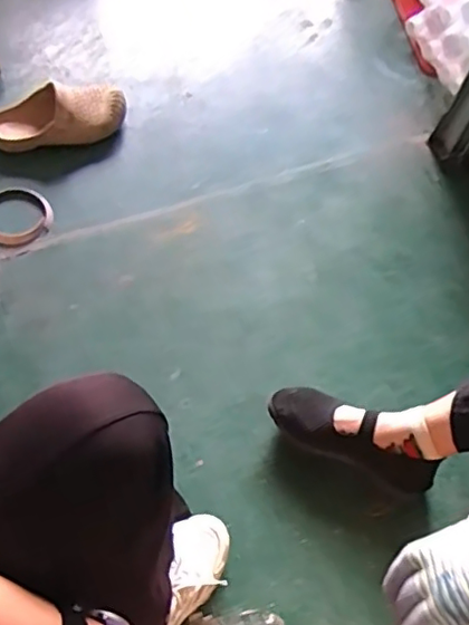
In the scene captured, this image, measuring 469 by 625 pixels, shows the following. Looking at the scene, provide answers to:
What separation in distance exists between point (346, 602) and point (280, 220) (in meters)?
0.628

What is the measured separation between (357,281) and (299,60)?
0.488m

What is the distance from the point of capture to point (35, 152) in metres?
1.173

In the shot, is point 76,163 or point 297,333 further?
point 76,163

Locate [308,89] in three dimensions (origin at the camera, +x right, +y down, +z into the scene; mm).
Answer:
(132, -400, 1324)

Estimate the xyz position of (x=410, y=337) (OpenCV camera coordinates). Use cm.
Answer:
(27.4, 4.8, 106.5)

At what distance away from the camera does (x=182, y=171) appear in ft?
3.894

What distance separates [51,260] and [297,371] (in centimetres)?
43.3

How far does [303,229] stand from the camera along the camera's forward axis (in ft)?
3.819

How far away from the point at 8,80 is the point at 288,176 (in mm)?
565

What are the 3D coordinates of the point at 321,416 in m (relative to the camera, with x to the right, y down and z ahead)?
(0.119, 0.152, 0.921)

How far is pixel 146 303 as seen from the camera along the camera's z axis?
1068mm

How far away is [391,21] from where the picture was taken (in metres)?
1.398

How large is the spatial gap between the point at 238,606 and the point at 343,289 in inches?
21.26

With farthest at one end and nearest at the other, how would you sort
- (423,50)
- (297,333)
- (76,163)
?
(423,50) → (76,163) → (297,333)

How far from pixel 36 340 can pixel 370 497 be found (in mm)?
557

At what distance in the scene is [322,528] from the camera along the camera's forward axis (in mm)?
900

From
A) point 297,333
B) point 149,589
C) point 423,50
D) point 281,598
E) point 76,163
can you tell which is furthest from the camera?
point 423,50

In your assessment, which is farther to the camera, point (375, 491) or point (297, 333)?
point (297, 333)

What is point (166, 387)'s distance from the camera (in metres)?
0.985

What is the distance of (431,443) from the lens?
0.878 meters

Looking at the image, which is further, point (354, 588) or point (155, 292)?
point (155, 292)

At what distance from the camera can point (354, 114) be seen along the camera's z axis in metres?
1.324
